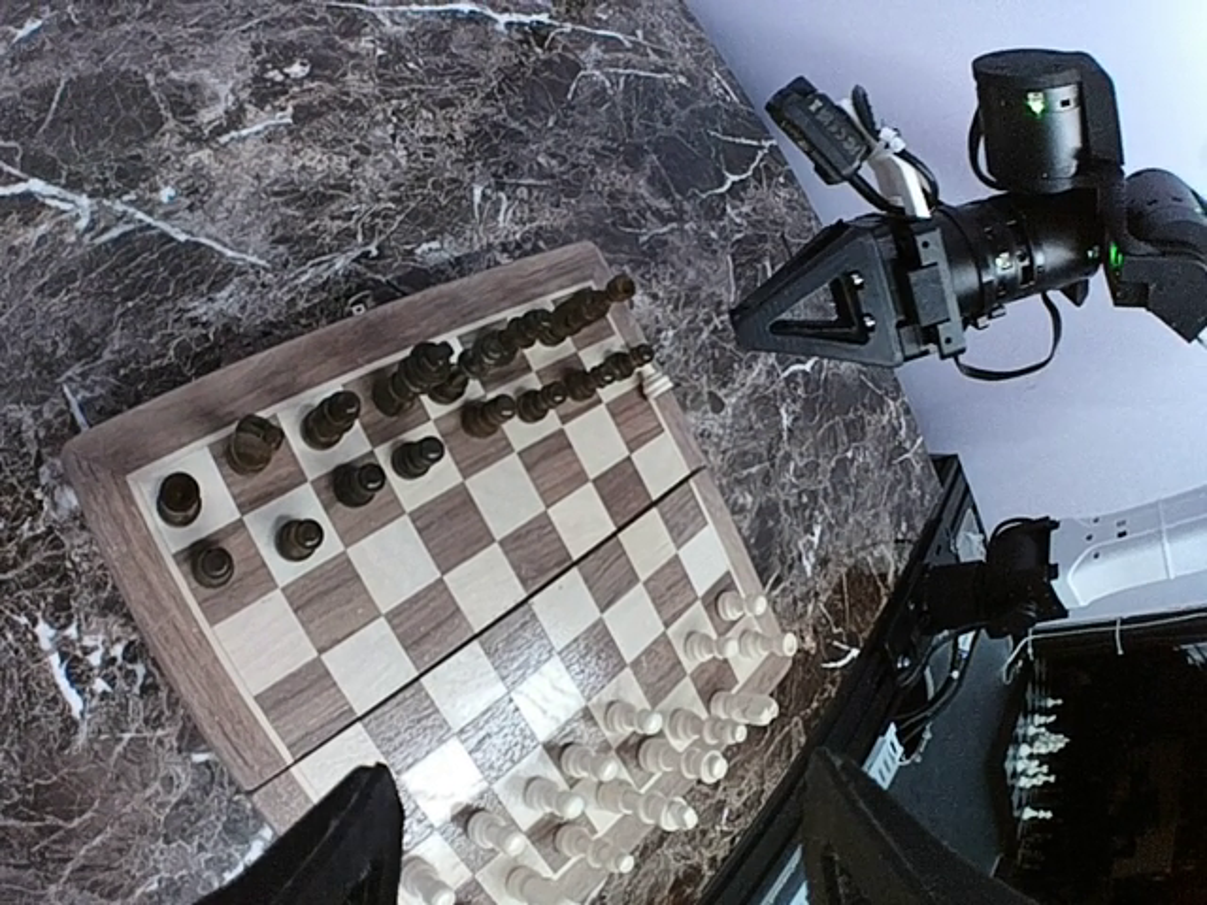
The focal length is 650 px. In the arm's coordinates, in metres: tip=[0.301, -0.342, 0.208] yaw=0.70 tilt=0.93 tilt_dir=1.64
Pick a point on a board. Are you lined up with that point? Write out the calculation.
Board: pixel (517, 589)
Where the gripper would land if lowered vertically: (328, 702)
Error right in the picture ≈ 0.083 m
Error up in the picture ≈ 0.049 m
Picture right, in the arm's axes = (cos(yaw), sin(yaw)) = (cos(0.70), sin(0.70)) = (0.765, 0.644)
Picture up, in the arm's axes = (-sin(yaw), cos(yaw)) = (-0.644, 0.765)
Move = error right × picture right + error up × picture up = 0.083 × (0.765, 0.644) + 0.049 × (-0.644, 0.765) = (0.032, 0.091) m
Target = tip + move = (0.301, -0.342) + (0.032, 0.091) = (0.333, -0.251) m
Length of the move = √(0.032² + 0.091²) = 0.096 m
Lined up (within 0.02 m)? 0.096 ≥ 0.02, so no
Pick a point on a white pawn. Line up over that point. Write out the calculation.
White pawn: pixel (487, 830)
Where the gripper would land if lowered vertically: (328, 702)
Error right in the picture ≈ 0.065 m
Error up in the picture ≈ -0.056 m
Picture right, in the arm's axes = (cos(yaw), sin(yaw)) = (cos(0.70), sin(0.70)) = (0.765, 0.644)
Picture up, in the arm's axes = (-sin(yaw), cos(yaw)) = (-0.644, 0.765)
Move = error right × picture right + error up × picture up = 0.065 × (0.765, 0.644) + (-0.056) × (-0.644, 0.765) = (0.086, -0.001) m
Target = tip + move = (0.301, -0.342) + (0.086, -0.001) = (0.387, -0.343) m
Length of the move = √(0.086² + (-0.001)²) = 0.086 m
Lined up before moving (within 0.02 m)? 0.086 ≥ 0.02, so no
